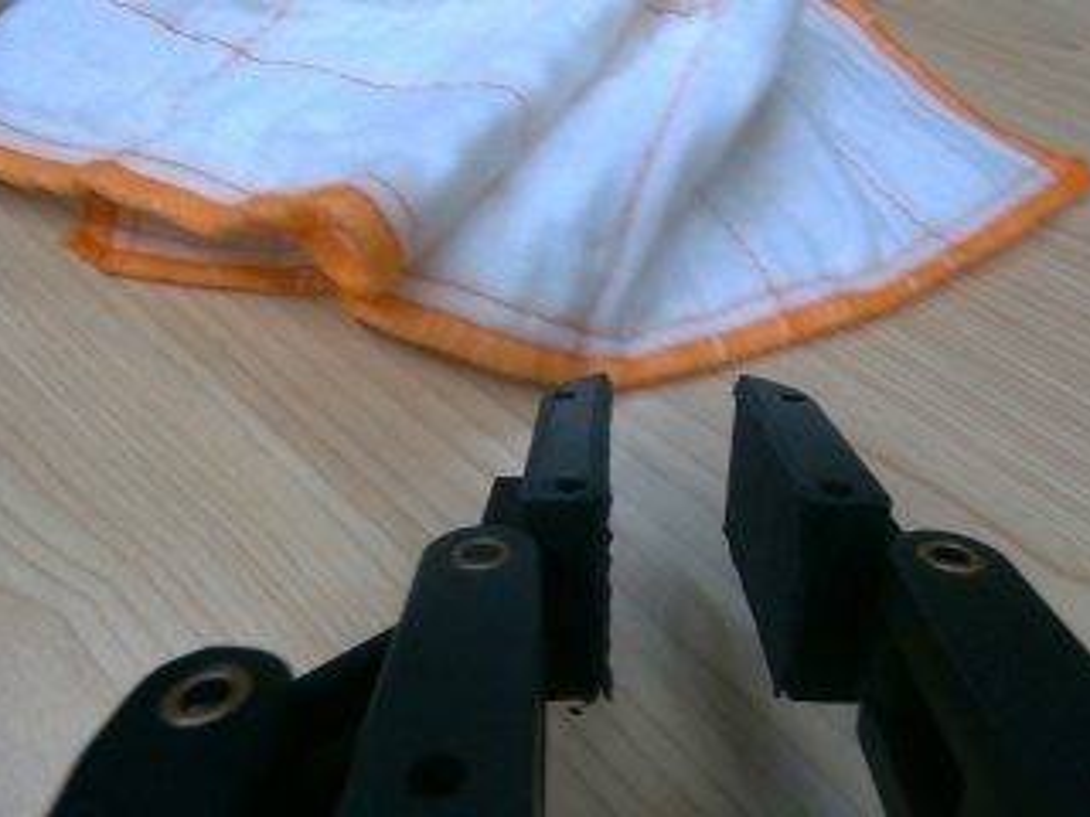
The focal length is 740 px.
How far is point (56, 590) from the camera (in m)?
0.123
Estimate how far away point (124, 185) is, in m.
0.135
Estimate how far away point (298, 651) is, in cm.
11.8
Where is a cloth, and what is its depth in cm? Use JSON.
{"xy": [628, 188], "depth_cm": 14.7}
